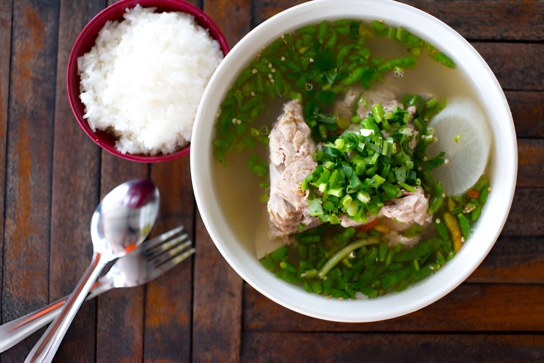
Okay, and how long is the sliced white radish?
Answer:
approx. 6.3 cm
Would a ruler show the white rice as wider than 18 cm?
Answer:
no
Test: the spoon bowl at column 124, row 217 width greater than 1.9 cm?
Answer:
yes
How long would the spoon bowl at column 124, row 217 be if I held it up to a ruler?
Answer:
approx. 6.1 cm
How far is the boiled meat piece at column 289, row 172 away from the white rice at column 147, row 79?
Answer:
approx. 11.7 cm
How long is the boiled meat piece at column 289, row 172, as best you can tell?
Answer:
approx. 8.7 cm
